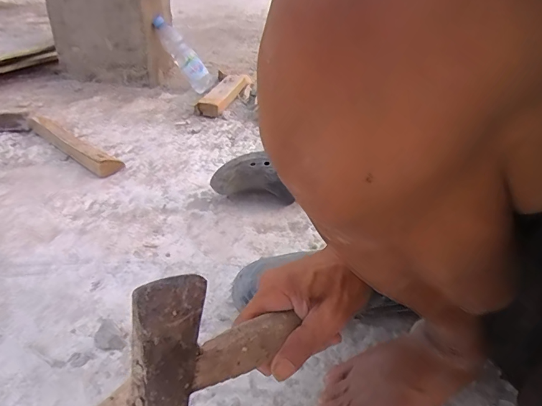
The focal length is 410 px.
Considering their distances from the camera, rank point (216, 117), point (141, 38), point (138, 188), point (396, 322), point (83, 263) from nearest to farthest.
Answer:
point (396, 322) → point (83, 263) → point (138, 188) → point (216, 117) → point (141, 38)

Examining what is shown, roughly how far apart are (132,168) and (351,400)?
61.0cm

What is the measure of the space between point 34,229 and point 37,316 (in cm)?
19.5

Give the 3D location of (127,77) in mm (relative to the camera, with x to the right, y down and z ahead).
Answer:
(-418, -366, 1205)

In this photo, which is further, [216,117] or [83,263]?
[216,117]

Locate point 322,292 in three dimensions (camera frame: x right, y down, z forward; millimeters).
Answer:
(41, 72, 326)

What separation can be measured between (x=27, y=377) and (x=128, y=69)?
3.154 feet

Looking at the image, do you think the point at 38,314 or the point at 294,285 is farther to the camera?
the point at 38,314

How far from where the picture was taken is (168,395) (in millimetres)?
245

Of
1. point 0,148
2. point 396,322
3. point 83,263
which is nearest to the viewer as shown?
point 396,322

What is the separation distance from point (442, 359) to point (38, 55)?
1.441 meters

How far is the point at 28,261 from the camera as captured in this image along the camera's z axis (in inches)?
23.18

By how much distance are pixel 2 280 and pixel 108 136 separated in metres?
0.463

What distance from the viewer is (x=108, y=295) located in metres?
0.539

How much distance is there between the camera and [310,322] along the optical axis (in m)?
0.321

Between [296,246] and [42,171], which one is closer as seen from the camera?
[296,246]

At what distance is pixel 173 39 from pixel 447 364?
1080mm

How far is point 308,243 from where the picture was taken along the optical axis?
646 mm

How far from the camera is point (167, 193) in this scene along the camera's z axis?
746 mm

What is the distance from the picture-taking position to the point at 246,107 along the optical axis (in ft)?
3.710

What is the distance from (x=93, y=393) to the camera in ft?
1.384

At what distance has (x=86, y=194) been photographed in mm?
739

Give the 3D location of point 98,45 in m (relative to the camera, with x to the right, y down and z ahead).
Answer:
(-0.482, -0.441, 1.157)
